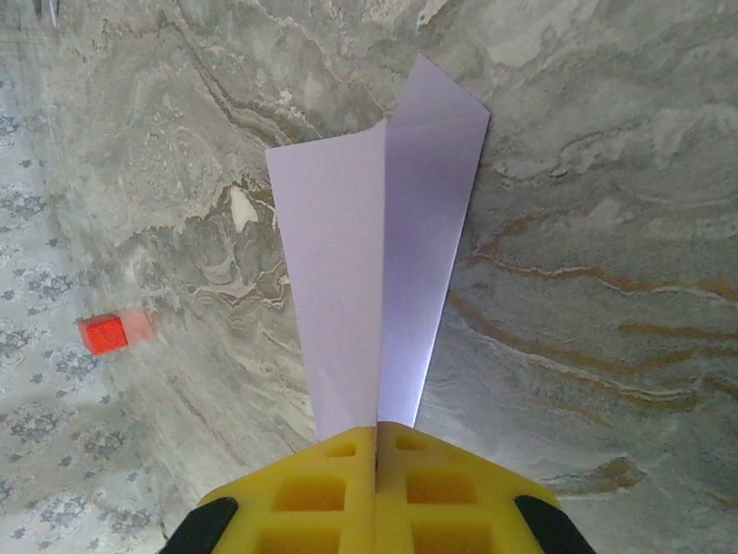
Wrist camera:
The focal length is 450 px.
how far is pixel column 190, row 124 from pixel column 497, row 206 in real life Approx. 15.7 cm.
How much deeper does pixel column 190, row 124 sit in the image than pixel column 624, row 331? Approx. 11.7 cm.
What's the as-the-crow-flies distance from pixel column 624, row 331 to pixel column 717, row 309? Approx. 1.5 cm.
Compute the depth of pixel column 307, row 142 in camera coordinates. Approx. 13.6 cm.
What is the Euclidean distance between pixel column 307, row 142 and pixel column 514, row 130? Approx. 7.0 cm.
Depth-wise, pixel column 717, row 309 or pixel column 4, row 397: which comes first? Pixel column 717, row 309.
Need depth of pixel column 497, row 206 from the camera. Approx. 9.3 cm.
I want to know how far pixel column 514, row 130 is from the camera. Approx. 8.6 cm.
